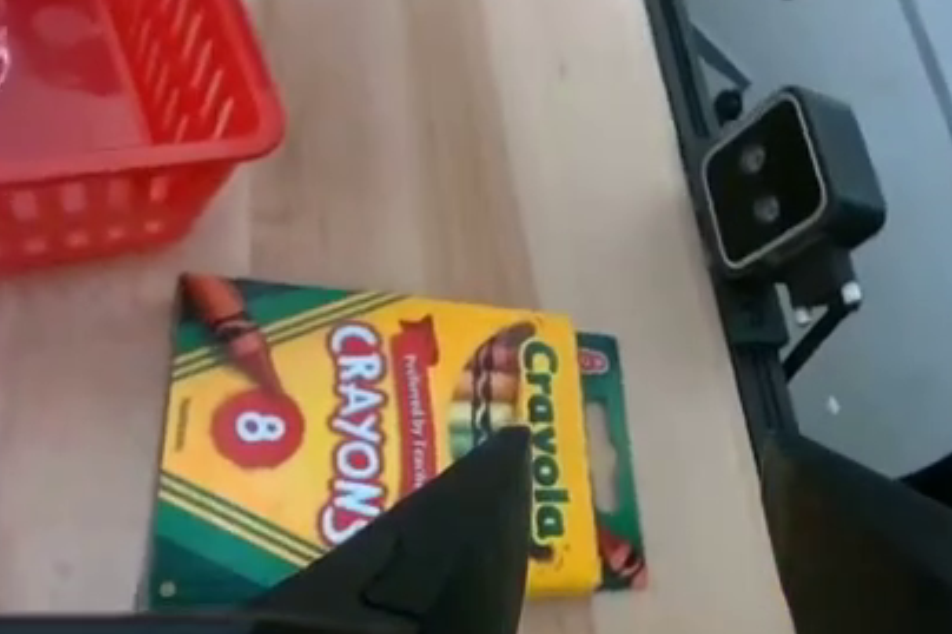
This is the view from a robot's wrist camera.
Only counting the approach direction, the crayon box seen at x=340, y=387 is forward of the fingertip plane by 0.062 meters.
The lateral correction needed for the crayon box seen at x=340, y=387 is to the left.
